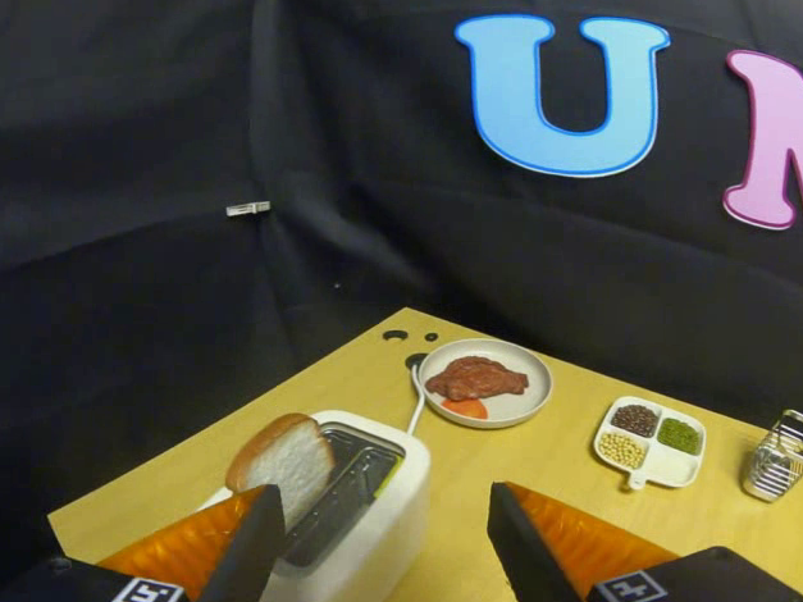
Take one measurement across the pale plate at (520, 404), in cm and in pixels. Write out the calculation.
Actual size ≈ 21.1 cm
Edge pixels: (415, 376), (551, 392)
Apparent size = sqrt((551 - 415)^2 + (392 - 376)^2) = 137 px
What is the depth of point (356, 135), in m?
0.756
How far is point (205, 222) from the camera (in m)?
0.761
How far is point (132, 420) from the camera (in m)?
0.742
